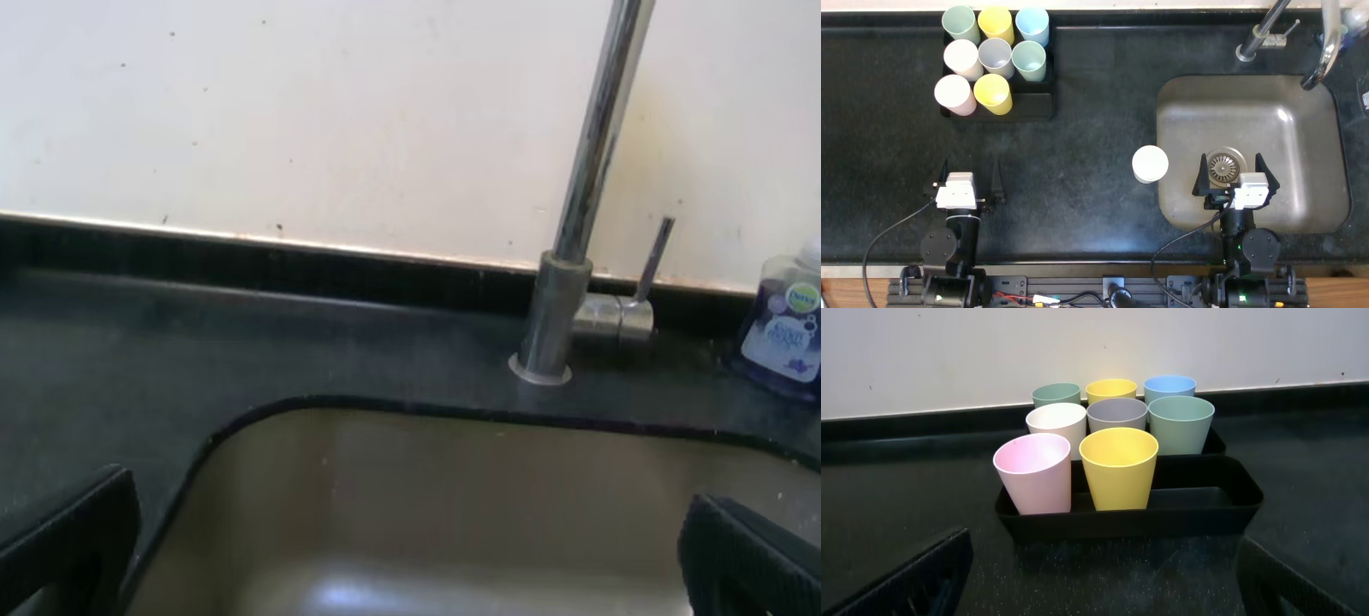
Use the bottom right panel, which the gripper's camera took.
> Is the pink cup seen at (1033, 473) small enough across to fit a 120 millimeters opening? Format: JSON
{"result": true}
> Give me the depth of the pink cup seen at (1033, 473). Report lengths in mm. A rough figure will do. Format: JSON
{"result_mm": 242}
